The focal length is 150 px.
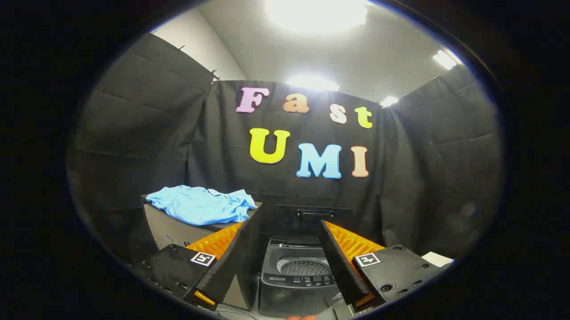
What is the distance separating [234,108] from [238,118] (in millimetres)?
127

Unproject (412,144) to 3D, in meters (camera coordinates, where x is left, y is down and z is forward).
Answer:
(-1.037, -0.213, 0.876)

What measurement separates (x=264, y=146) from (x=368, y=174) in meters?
0.93

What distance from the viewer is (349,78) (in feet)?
7.01

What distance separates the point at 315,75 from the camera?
2263 mm

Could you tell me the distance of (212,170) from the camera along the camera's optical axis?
39.12 inches

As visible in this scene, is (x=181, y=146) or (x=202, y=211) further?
(x=181, y=146)

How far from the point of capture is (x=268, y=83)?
1.23 metres

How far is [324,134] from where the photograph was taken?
3.873ft

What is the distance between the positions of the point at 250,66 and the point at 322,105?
2.09 m

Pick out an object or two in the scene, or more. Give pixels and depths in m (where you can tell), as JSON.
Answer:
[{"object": "grey top-loading washing machine", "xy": [298, 280]}, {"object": "grey cabinet", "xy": [177, 231], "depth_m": 0.268}, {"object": "crumpled light-blue garment", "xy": [201, 205], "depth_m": 0.372}]

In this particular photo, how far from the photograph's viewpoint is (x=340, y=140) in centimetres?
117.6

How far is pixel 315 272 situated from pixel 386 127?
1454 mm

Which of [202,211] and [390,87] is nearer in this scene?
[202,211]

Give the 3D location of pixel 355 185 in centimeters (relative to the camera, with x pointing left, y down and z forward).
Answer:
(-55.8, 18.4, 111.8)

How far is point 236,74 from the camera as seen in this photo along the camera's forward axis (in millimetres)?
1906

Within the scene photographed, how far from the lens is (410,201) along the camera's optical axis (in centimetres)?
79.1

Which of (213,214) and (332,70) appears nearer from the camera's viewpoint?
(213,214)
